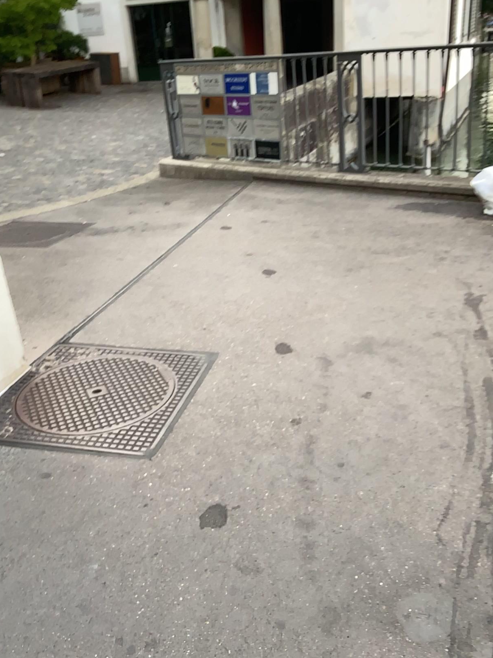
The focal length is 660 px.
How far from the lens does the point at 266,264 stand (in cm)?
412

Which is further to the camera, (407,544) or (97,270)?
(97,270)

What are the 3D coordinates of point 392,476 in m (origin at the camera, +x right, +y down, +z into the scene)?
(0.48, 0.48, 2.15)

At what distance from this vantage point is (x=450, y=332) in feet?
10.1

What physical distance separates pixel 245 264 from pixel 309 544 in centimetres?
249

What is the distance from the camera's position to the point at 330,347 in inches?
119

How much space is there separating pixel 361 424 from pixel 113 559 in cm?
103

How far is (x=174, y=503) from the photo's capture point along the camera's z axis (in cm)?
210

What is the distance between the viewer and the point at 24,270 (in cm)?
432

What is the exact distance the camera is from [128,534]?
78.2 inches

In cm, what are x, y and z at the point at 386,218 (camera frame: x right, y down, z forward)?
(103, -81, 487)

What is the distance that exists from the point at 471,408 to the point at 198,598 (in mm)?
1288

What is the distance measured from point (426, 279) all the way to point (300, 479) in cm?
191

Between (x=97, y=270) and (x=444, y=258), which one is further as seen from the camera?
(x=97, y=270)

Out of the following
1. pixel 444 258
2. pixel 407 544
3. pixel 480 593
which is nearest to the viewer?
pixel 480 593

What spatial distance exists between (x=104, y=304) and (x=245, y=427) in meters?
1.57

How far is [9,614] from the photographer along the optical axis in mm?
1743

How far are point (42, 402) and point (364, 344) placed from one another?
4.74 ft

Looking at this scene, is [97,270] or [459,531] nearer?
[459,531]

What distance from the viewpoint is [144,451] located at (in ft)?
7.82

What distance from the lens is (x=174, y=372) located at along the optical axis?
9.59ft

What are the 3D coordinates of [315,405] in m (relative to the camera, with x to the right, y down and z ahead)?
(0.27, 0.30, 2.58)

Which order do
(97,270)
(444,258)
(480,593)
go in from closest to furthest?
1. (480,593)
2. (444,258)
3. (97,270)
